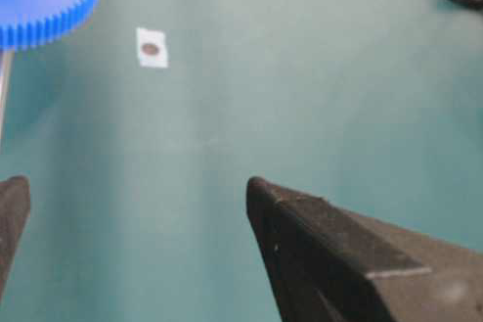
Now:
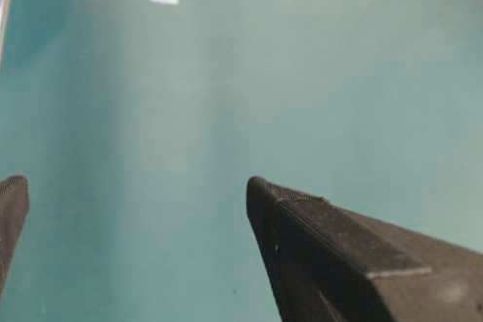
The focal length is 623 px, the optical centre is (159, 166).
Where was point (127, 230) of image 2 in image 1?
[125, 287]
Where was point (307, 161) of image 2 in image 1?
hidden
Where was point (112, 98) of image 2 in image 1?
[108, 161]
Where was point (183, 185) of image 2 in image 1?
[177, 241]
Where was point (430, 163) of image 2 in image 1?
[416, 207]
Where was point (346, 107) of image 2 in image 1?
[332, 157]
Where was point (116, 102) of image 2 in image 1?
[111, 165]
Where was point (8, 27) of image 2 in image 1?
[8, 100]
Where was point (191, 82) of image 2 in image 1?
[182, 142]
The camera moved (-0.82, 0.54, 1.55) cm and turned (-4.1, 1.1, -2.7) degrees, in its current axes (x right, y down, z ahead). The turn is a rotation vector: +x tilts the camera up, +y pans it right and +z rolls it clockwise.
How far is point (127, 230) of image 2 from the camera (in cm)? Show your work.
Same point in image 1: (125, 287)
Lens distortion: small
Without the rotation = (125, 287) rotated by (4.1, -1.1, 2.7) degrees = (109, 239)
Shift in x = 109 − 127 = -18 px
Pixels from centre = 109 − 159 = -50 px
Depth = (focal length × move right − pixels from centre × move ahead) / shift = (623 × (-0.82) − (-50) × 1.55) / (-18) = (-510.86 − (-77.5)) / (-18) = -433.36 / (-18) = 24.1 cm
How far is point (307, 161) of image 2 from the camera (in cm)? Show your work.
Same point in image 1: hidden, so can't triangulate
Depth ≈ 27.9 cm
